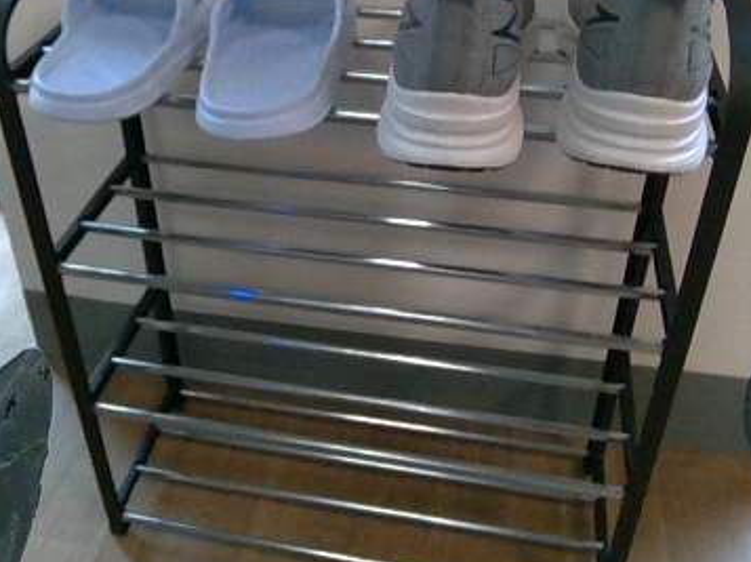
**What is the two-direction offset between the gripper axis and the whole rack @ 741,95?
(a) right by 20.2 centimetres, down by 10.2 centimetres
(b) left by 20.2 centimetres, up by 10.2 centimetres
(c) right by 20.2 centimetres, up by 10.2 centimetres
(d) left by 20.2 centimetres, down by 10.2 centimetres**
(a)

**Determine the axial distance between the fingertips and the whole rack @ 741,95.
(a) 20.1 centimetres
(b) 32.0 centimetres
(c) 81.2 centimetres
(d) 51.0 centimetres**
(b)

